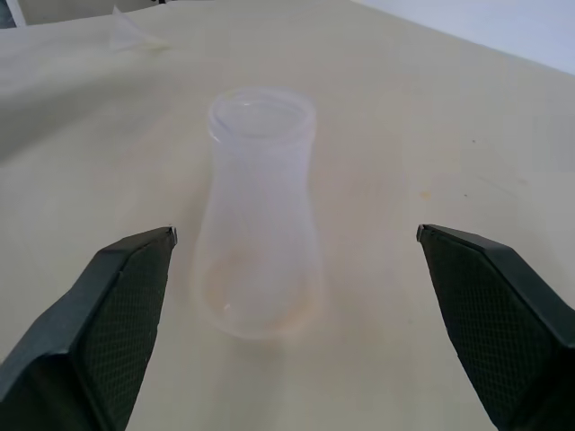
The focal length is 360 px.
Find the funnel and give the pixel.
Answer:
[130, 34]

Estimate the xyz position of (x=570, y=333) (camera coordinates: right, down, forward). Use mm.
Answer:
(45, 19, 55)

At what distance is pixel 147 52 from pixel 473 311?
1.664 feet

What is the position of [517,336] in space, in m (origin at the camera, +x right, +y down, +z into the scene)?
(0.042, 0.022, 0.062)

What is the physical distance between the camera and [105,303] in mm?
62

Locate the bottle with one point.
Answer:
(261, 215)

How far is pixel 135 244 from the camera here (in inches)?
3.04

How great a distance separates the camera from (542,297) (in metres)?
0.06

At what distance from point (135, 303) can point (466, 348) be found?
2.83 inches

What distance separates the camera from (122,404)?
0.07 metres

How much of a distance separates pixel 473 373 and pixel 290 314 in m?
0.13

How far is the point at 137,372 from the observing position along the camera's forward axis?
72 mm

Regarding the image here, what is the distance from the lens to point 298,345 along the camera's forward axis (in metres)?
0.19

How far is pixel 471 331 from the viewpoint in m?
0.07

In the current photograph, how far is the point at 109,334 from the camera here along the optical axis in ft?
0.20
